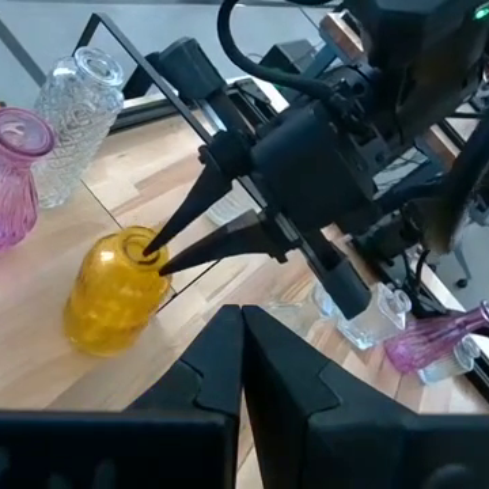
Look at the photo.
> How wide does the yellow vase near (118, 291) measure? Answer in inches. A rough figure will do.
2 in
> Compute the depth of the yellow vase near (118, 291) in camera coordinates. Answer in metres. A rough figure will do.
0.27 m
